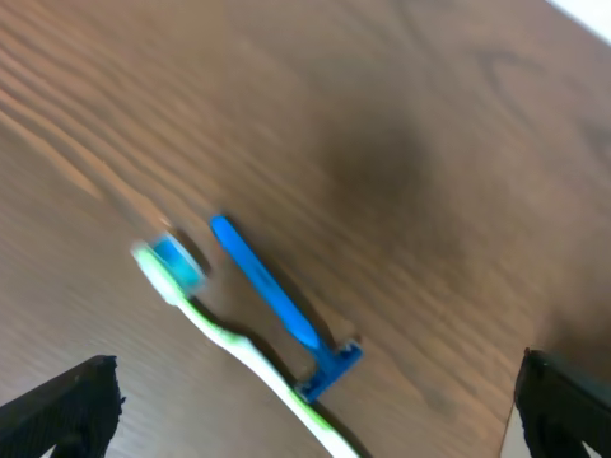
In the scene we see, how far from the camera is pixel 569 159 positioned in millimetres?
313

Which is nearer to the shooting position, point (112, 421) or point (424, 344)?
point (112, 421)

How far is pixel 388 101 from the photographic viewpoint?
0.291 metres

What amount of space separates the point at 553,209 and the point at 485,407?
0.494 ft

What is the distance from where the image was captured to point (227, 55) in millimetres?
273

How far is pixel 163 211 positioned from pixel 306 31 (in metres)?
0.162

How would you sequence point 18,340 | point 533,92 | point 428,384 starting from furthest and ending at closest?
point 533,92 → point 428,384 → point 18,340

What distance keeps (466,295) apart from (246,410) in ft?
0.504

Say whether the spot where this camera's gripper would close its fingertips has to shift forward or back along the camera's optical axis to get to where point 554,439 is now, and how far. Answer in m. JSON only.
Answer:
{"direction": "back", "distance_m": 0.017}

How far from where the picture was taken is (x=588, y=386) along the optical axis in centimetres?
7.2

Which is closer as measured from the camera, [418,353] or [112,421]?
[112,421]

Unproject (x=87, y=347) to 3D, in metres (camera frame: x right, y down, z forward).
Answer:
(-0.113, 0.062, 0.214)

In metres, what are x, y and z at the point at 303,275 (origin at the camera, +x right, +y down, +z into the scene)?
(-0.001, 0.028, 0.248)

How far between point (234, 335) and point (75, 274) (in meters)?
0.091

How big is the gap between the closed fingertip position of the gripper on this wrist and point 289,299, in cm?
13.4

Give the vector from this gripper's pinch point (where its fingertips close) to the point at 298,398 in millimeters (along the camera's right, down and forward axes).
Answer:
(-4, 58, 127)

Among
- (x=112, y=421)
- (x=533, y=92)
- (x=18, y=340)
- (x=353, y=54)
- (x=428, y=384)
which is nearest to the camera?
(x=112, y=421)

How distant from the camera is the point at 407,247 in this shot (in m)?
0.267

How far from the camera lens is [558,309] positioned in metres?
0.279

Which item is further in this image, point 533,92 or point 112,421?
point 533,92

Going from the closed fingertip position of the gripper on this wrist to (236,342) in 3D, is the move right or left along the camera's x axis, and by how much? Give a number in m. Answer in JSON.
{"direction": "left", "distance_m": 0.037}

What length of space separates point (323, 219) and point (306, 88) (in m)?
0.092

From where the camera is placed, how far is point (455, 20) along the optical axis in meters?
0.322

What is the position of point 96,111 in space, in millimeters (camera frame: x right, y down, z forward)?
(-125, -70, 246)

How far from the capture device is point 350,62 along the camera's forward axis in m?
0.292

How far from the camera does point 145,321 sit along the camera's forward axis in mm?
223

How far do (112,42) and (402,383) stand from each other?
10.84 inches
